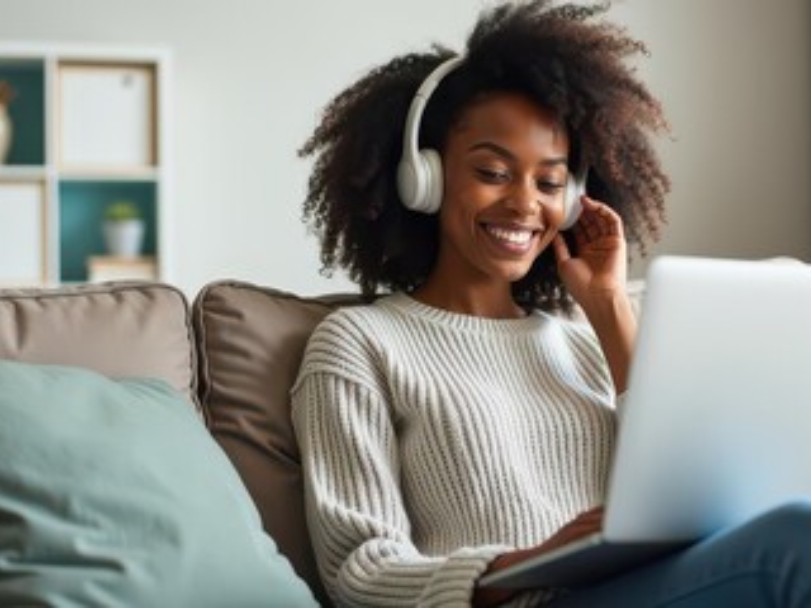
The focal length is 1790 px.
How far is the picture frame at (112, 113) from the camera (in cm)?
421.5
